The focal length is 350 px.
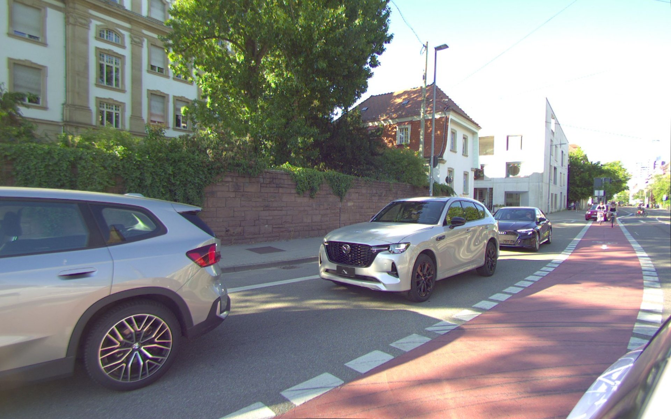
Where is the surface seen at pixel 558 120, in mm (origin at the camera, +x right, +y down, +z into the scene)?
(31845, -11404, 48588)

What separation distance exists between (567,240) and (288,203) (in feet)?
35.7

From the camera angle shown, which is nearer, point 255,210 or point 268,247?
point 268,247

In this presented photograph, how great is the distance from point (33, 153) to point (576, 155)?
7923cm

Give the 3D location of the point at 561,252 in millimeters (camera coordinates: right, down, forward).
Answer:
(6975, 1369, 10481)

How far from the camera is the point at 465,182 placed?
30636mm

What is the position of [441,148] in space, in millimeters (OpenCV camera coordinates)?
(8146, -4014, 25546)

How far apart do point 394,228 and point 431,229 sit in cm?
64

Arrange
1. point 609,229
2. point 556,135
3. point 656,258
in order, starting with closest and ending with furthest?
point 656,258 < point 609,229 < point 556,135

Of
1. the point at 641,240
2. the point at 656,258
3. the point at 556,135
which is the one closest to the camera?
the point at 656,258

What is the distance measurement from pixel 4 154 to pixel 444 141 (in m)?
24.1

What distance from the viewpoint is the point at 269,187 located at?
1187 centimetres

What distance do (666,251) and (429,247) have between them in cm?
1025

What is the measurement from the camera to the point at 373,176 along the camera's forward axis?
17.6 metres

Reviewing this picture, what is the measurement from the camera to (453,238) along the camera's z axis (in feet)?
20.0

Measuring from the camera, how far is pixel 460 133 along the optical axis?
1133 inches

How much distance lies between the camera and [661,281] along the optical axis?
680 centimetres

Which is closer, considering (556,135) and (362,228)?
(362,228)

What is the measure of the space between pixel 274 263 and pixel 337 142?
1224 centimetres

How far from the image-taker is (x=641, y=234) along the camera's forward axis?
1620 cm

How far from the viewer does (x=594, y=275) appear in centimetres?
735

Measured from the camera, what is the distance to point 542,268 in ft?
26.5

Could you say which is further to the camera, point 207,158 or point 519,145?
point 519,145
